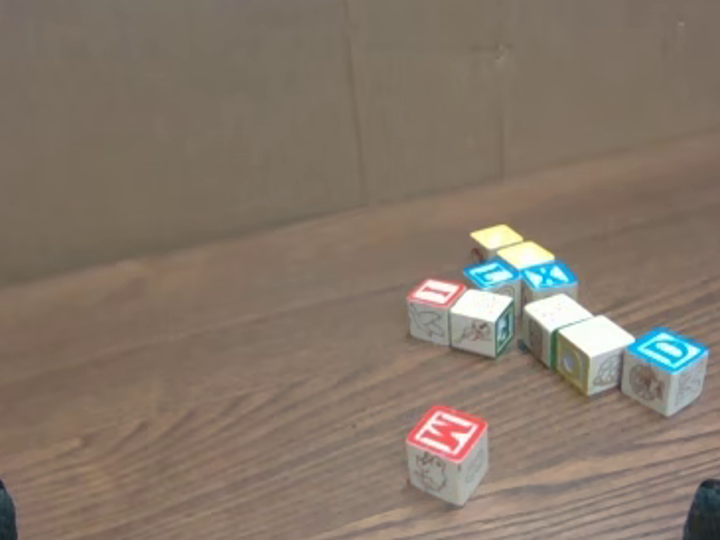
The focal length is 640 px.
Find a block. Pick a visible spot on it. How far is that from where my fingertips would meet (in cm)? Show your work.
Where the fingertips would meet: at (332, 516), depth ~ 9.5 cm
Block: at (448, 458), depth ~ 29.3 cm
Forward = object depth - fingertip depth = 29.3 - 9.5 = 19.8 cm
Right of the fingertips ~ 5.1 cm
Down from the fingertips ~ 4.3 cm
Distance = sqrt(forward**2 + right**2 + down**2) = sqrt(19.8**2 + 5.1**2 + 4.3**2) = 20.9 cm
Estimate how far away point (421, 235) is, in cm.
56.6
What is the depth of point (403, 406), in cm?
37.2
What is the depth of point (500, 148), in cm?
64.8
